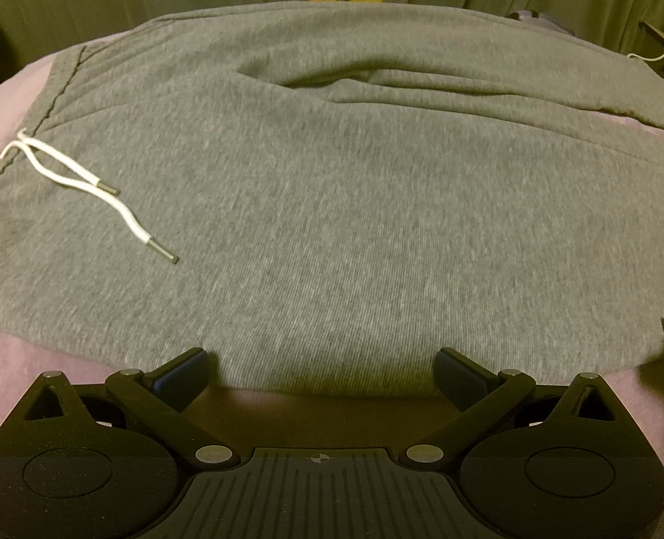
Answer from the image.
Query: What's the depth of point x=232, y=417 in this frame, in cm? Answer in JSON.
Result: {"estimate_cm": 15.1}
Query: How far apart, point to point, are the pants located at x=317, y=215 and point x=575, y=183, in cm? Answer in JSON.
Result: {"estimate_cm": 19.5}
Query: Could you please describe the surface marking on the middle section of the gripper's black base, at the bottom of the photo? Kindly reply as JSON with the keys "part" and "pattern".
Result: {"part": "middle section of the gripper's black base", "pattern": "parallel ridges"}
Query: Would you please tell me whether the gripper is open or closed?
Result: It is open
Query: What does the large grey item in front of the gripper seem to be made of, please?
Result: Soft knit fabric
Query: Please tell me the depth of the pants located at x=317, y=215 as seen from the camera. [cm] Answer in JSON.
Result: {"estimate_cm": 19.9}
